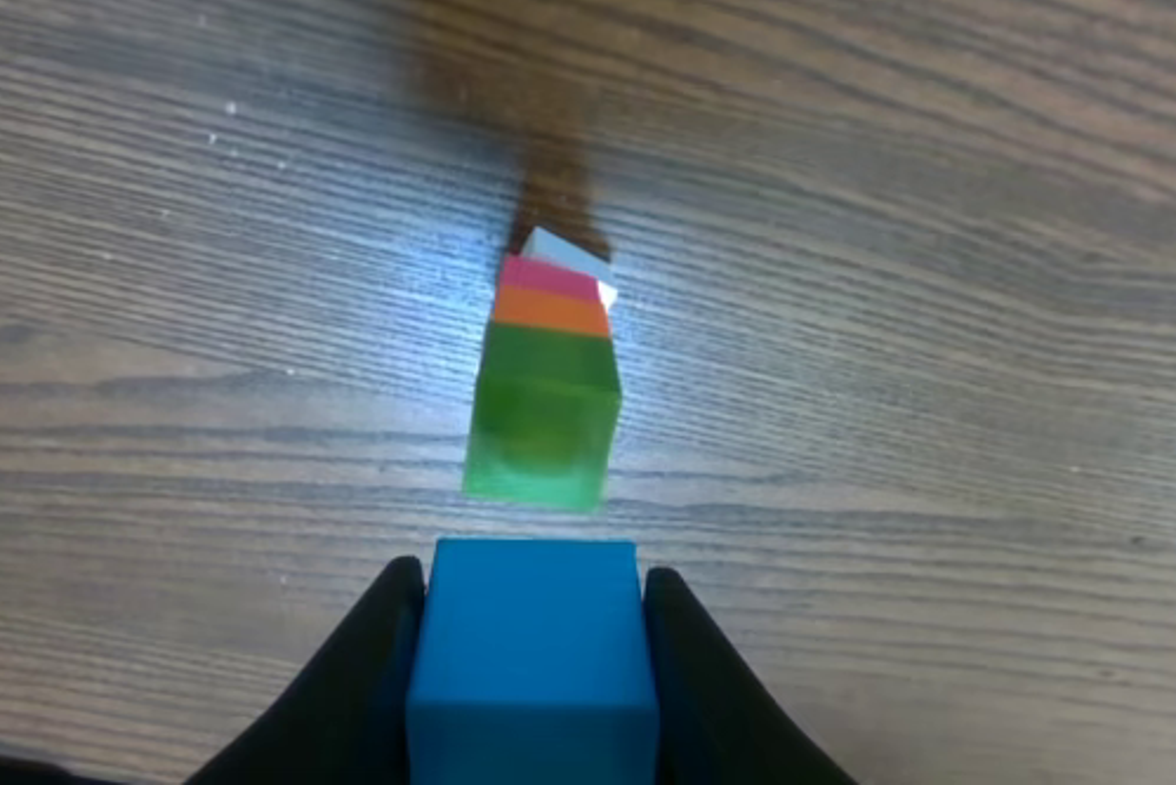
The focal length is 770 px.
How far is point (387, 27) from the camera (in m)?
0.208
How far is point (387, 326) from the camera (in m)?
0.242
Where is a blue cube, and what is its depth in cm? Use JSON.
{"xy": [529, 694], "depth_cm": 7.2}
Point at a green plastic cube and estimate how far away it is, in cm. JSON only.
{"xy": [545, 385], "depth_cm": 13.8}
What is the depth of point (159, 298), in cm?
23.9
